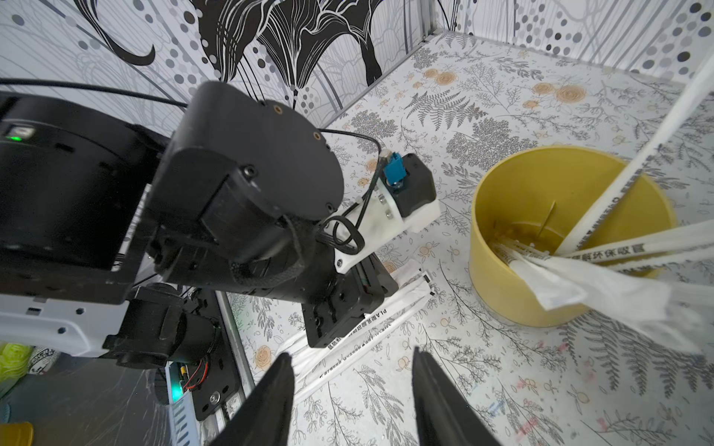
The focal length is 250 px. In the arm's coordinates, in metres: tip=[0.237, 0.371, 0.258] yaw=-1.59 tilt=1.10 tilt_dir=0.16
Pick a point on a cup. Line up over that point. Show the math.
Cup: at (502, 278)
Going straight down, the gripper lands at: (423, 394)
Gap right in the image ≈ 0.082 m
Gap up in the image ≈ 0.064 m
Image right, in the arm's axes = (cos(yaw), sin(yaw)) = (cos(-1.59), sin(-1.59)) = (-0.019, -1.000)
Image up, in the arm's axes = (-sin(yaw), cos(yaw)) = (1.000, -0.019)
Move = gap right * image right + gap up * image up = 0.082 * (-0.019, -1.000) + 0.064 * (1.000, -0.019) = (0.062, -0.083) m
Target = tip + move = (0.237, 0.371) + (0.062, -0.083) = (0.299, 0.288) m
Length of the move = sqrt(0.062^2 + (-0.083)^2) = 0.104 m
Lined up before the move (within 0.02 m)? 0.104 >= 0.02, so no
